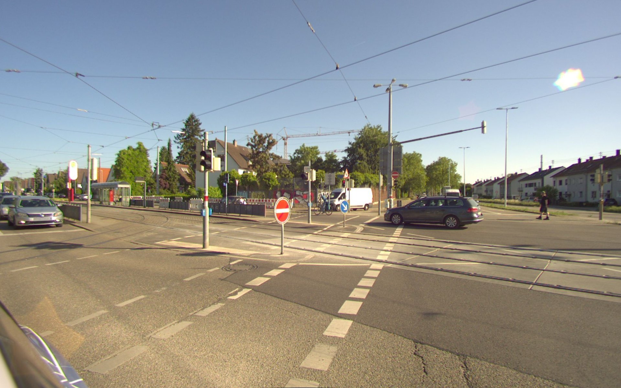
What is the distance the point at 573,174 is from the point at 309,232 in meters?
81.3

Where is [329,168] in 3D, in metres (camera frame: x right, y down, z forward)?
(4.53, -4.55, 61.71)

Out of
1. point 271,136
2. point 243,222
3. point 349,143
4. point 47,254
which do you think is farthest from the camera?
point 349,143

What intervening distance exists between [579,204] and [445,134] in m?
53.8

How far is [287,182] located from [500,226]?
31848 millimetres

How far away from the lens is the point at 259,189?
39.7m

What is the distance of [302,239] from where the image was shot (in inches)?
452

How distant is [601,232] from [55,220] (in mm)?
23816

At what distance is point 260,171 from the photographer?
46874 millimetres

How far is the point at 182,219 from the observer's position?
2153 centimetres

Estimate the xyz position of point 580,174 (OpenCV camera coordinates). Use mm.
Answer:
(58493, -3912, 68773)

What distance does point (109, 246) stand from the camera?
9831 millimetres

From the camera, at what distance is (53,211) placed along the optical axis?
15.3 meters

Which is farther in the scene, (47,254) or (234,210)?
(234,210)

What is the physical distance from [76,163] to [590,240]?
83.8 feet

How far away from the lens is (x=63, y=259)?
7779mm

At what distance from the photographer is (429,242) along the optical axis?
34.9 feet

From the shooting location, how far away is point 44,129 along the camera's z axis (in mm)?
19953

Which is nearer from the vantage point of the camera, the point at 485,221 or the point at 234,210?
the point at 485,221

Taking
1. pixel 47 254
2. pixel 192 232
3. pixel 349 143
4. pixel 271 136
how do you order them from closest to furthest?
pixel 47 254 → pixel 192 232 → pixel 271 136 → pixel 349 143

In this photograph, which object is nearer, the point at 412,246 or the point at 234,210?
the point at 412,246

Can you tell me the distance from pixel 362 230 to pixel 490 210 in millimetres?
5666

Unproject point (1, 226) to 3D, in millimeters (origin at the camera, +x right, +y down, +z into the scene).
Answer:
(-15536, 1686, 16463)
